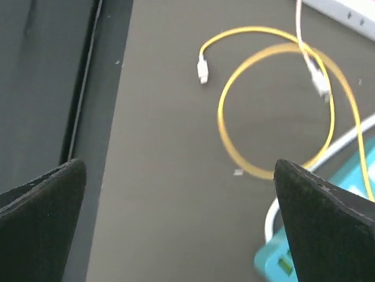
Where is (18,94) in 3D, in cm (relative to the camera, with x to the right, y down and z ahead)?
(-15.7, -4.3, 29.2)

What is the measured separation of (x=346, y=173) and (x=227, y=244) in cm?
11.3

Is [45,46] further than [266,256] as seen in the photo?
Yes

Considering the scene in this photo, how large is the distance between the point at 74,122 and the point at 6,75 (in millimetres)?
77

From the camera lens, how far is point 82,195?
14.4 centimetres

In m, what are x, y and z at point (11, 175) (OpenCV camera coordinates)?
(-0.155, 0.030, 0.279)

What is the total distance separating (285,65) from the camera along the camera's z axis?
0.30m

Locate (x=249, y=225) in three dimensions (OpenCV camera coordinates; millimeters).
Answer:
(53, 72, 272)

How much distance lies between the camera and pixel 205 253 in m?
0.27

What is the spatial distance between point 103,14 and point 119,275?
25.3 centimetres

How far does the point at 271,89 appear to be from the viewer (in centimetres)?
29.3

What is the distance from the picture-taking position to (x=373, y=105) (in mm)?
288

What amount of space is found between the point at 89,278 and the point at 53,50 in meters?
0.21

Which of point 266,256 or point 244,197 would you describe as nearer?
point 266,256

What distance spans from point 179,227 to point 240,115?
4.43 inches

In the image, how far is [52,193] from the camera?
0.11 meters

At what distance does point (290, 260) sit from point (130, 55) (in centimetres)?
22.4

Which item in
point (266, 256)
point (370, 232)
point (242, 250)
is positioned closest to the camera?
point (370, 232)

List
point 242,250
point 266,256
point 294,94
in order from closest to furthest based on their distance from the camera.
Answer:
point 266,256, point 242,250, point 294,94

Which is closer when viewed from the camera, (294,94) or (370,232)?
(370,232)

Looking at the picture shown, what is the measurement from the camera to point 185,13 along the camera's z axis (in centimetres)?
30.9

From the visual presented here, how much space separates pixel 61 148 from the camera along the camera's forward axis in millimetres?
286

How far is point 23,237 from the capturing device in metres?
0.09
